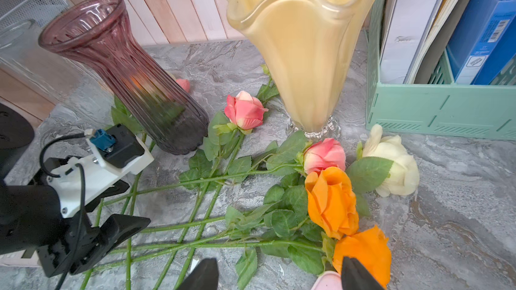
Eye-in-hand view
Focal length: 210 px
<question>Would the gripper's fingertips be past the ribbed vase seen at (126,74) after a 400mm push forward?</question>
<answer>Yes.</answer>
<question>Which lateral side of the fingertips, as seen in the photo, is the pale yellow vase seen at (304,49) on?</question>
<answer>right</answer>
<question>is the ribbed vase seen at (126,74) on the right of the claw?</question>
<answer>No.</answer>
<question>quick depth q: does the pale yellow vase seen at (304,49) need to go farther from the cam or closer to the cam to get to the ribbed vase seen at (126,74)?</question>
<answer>farther</answer>
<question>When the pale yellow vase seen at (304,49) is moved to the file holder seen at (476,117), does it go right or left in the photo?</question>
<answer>right</answer>
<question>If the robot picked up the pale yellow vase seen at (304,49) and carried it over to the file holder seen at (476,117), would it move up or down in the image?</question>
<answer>down</answer>
